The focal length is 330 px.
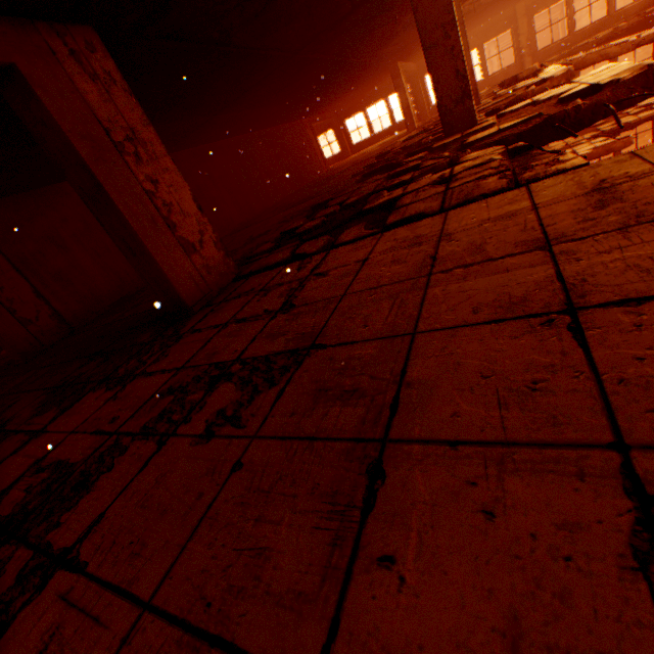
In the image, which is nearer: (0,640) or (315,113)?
(0,640)

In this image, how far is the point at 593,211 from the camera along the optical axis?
1626 mm

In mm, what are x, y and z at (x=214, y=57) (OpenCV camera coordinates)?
(-1698, -4050, 4918)

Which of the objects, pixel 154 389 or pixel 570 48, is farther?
pixel 570 48

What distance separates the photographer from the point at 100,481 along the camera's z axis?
1507 millimetres

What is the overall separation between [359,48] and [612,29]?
1288 centimetres

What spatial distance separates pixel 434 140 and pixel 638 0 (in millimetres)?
15405

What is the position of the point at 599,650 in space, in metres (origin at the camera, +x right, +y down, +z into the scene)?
(0.41, 0.49, 0.50)

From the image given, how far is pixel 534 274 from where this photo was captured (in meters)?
1.39

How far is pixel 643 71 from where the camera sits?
3.84 m

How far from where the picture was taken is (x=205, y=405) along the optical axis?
1.68 meters

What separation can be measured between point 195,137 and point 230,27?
17.3 feet

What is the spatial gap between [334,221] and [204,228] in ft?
5.88

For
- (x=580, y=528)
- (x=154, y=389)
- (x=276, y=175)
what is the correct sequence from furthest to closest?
(x=276, y=175), (x=154, y=389), (x=580, y=528)

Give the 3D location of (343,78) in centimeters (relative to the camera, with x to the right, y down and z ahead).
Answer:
(59, -866, 1138)

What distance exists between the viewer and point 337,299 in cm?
209

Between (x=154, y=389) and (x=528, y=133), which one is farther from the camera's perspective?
(x=528, y=133)

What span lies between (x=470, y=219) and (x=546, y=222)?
1.92 ft

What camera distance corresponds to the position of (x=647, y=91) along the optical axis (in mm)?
3889

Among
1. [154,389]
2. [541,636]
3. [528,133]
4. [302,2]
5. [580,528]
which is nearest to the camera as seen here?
[541,636]

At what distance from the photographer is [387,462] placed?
3.06ft

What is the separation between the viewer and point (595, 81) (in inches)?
175

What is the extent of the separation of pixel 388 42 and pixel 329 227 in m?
9.14
